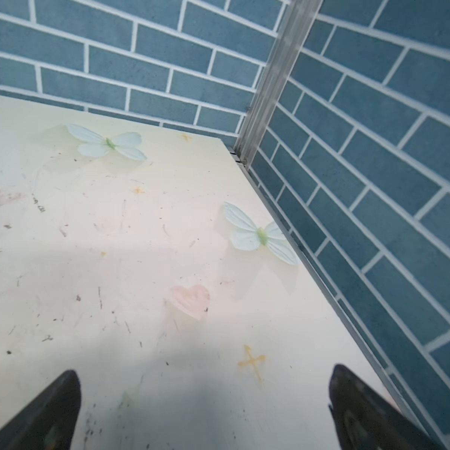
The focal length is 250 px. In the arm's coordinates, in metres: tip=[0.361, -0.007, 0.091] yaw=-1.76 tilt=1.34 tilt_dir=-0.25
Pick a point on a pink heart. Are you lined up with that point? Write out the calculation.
Pink heart: pixel (190, 302)
Where the gripper would land if it went straight down: (157, 443)
Gap right in the image ≈ 0.018 m
Gap up in the image ≈ 0.094 m
Image right, in the arm's axes = (cos(yaw), sin(yaw)) = (cos(-1.76), sin(-1.76)) = (-0.188, -0.982)
Image up, in the arm's axes = (-sin(yaw), cos(yaw)) = (0.982, -0.188)
Move = gap right × image right + gap up × image up = 0.018 × (-0.188, -0.982) + 0.094 × (0.982, -0.188) = (0.089, -0.035) m
Goal = tip + move = (0.361, -0.007) + (0.089, -0.035) = (0.450, -0.042) m
Distance to move = √(0.089² + (-0.035)²) = 0.096 m
Lined up (within 0.02 m)? 0.096 ≥ 0.02, so no
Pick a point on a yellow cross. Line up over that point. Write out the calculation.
Yellow cross: pixel (252, 362)
Where the gripper would land if it went straight down: (157, 443)
Gap right in the image ≈ 0.069 m
Gap up in the image ≈ 0.053 m
Image right, in the arm's axes = (cos(yaw), sin(yaw)) = (cos(-1.76), sin(-1.76)) = (-0.188, -0.982)
Image up, in the arm's axes = (-sin(yaw), cos(yaw)) = (0.982, -0.188)
Move = gap right × image right + gap up × image up = 0.069 × (-0.188, -0.982) + 0.053 × (0.982, -0.188) = (0.039, -0.078) m
Goal = tip + move = (0.361, -0.007) + (0.039, -0.078) = (0.400, -0.085) m
Distance to move = √(0.039² + (-0.078)²) = 0.087 m
Lined up before the move (within 0.02 m)? 0.087 ≥ 0.02, so no
